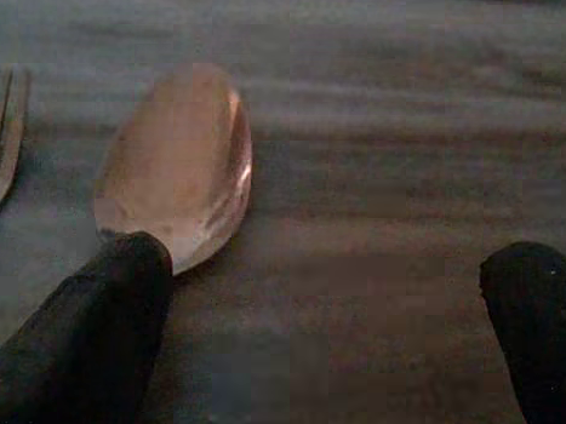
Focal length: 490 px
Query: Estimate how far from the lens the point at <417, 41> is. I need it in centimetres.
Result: 21.1
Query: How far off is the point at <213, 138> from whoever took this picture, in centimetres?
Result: 13.0
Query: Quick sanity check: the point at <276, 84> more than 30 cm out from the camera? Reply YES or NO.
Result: NO
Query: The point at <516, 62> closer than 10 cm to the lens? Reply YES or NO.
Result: NO
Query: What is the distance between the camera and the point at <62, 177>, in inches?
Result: 5.3
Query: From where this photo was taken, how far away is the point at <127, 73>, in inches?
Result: 6.9
